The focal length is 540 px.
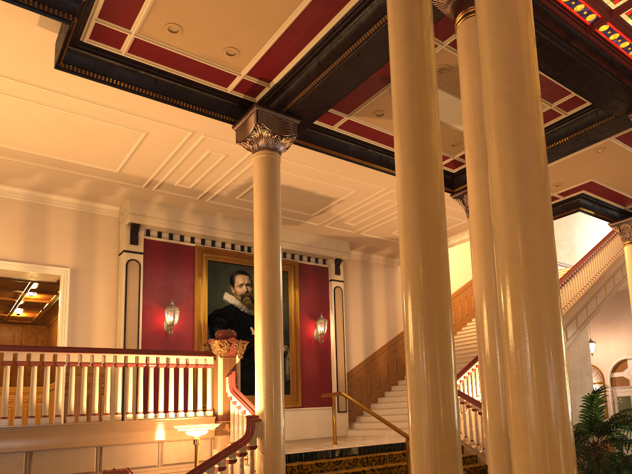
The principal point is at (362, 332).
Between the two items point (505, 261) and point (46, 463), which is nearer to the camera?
point (505, 261)

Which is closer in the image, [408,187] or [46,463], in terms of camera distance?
[408,187]

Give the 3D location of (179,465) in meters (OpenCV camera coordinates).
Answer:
(-2.29, 1.72, 6.94)

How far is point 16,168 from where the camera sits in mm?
8823

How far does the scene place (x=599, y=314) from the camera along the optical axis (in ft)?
61.6

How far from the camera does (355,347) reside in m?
13.9

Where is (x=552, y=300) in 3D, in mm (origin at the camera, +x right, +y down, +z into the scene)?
(1086, -182, 3014)

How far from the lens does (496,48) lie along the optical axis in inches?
129

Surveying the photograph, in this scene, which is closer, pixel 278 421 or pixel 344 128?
pixel 278 421

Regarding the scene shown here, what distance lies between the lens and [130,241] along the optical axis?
10343mm

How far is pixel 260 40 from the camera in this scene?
5.98 m

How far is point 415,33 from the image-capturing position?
3.96 m

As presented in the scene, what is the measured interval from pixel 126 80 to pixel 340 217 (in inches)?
236

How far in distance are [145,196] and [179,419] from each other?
5230 mm

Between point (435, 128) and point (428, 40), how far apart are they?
0.70 m

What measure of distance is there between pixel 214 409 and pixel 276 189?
308 cm

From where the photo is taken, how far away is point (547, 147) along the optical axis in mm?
8293

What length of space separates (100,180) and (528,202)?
28.3 ft

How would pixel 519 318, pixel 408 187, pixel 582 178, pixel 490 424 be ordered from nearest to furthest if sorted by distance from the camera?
1. pixel 519 318
2. pixel 408 187
3. pixel 490 424
4. pixel 582 178

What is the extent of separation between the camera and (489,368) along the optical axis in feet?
13.7

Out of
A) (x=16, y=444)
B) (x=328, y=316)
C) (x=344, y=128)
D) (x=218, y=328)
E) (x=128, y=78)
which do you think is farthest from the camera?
(x=328, y=316)

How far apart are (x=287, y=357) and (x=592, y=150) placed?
735 centimetres

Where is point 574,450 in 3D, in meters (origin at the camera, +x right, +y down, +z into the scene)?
(1.20, 0.65, 2.95)
